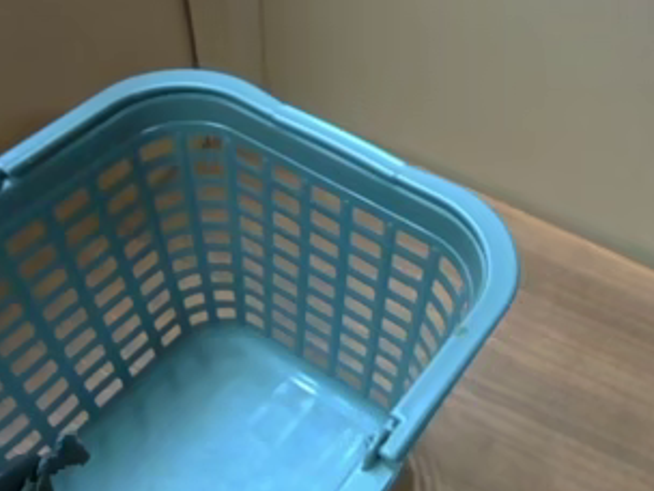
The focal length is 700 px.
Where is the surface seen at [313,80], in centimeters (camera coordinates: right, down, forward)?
(-1.5, -21.1, 90.4)

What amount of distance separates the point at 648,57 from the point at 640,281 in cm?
25.3

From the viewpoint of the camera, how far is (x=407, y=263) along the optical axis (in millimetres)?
501

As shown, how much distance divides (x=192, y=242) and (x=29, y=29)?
0.774ft

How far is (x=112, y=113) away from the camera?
19.13 inches

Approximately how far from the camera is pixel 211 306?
64.7 cm

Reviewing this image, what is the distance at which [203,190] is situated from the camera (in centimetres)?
56.5

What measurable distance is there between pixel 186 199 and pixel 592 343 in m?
0.423

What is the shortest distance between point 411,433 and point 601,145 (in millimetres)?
505

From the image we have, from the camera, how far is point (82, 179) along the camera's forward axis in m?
0.484

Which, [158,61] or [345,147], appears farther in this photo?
[158,61]

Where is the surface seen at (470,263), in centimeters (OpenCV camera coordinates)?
(8.7, 1.1, 41.3)

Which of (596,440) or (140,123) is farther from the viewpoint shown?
(596,440)

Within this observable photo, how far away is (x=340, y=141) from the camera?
463mm

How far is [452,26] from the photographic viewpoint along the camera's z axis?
72.6 centimetres

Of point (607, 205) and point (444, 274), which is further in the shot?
point (607, 205)

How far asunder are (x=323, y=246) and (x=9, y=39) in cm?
32.8

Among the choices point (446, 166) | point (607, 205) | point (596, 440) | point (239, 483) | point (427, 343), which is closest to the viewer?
point (427, 343)

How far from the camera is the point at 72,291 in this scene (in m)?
0.533

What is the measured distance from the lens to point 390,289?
504 millimetres

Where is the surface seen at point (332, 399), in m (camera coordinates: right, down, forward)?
(0.006, 0.135, 0.618)

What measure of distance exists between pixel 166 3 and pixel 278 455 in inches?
18.54

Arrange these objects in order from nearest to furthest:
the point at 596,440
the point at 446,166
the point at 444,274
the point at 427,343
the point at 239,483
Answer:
the point at 444,274 → the point at 427,343 → the point at 239,483 → the point at 596,440 → the point at 446,166
